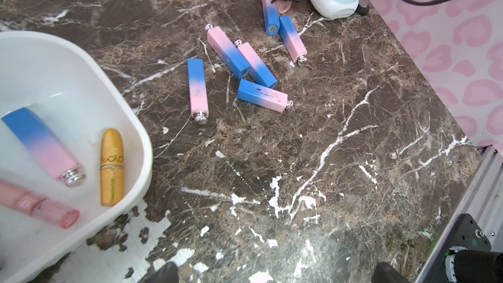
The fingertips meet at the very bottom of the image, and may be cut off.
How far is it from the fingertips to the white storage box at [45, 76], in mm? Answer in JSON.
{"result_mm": 270}
